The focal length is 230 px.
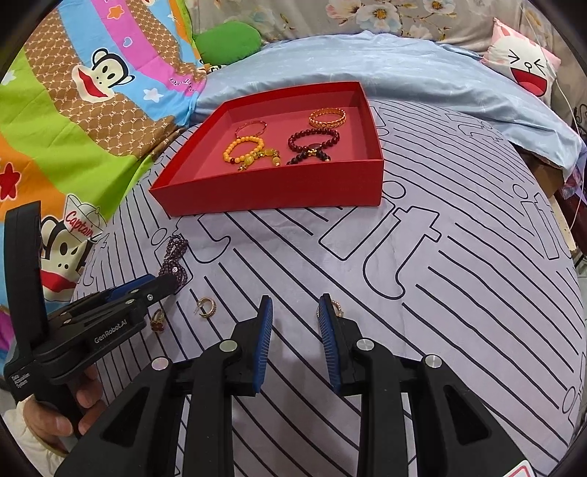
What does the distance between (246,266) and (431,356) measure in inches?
6.08

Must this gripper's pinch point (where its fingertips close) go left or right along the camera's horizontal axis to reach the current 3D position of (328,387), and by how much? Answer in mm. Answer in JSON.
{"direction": "right", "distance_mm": 20}

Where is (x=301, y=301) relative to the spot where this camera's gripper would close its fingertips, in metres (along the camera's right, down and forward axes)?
(0.003, 0.003, 0.032)

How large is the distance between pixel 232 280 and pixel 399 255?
5.34 inches

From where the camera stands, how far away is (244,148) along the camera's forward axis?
0.988ft

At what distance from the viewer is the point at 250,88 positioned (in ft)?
1.391

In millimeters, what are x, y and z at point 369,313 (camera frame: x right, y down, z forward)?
(51, 45, 145)

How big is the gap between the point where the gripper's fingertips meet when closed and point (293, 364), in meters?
0.043

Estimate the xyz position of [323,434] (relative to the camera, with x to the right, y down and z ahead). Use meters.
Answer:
(0.018, 0.118, 0.106)

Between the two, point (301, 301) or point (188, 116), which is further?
point (188, 116)

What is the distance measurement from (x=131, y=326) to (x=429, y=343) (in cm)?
19.1

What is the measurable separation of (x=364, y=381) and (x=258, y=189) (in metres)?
0.170

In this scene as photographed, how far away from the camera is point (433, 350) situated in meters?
0.118

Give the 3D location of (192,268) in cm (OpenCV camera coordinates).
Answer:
(-9.7, 2.1, 20.0)

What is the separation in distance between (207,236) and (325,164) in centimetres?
13.5

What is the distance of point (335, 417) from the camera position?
0.364 feet

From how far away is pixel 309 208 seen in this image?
0.680ft

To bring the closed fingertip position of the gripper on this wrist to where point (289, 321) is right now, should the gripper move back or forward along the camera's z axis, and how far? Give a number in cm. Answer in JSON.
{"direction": "forward", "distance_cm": 2.6}

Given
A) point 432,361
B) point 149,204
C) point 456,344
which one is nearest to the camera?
point 432,361

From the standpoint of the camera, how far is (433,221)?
0.170 m

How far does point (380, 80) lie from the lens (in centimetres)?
34.8

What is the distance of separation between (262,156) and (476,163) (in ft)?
0.897

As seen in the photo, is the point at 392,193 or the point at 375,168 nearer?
the point at 375,168

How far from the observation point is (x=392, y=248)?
0.167 meters

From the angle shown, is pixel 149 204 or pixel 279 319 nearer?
pixel 279 319

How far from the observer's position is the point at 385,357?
6.9 centimetres

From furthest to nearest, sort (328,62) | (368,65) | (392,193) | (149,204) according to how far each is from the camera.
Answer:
1. (328,62)
2. (368,65)
3. (149,204)
4. (392,193)
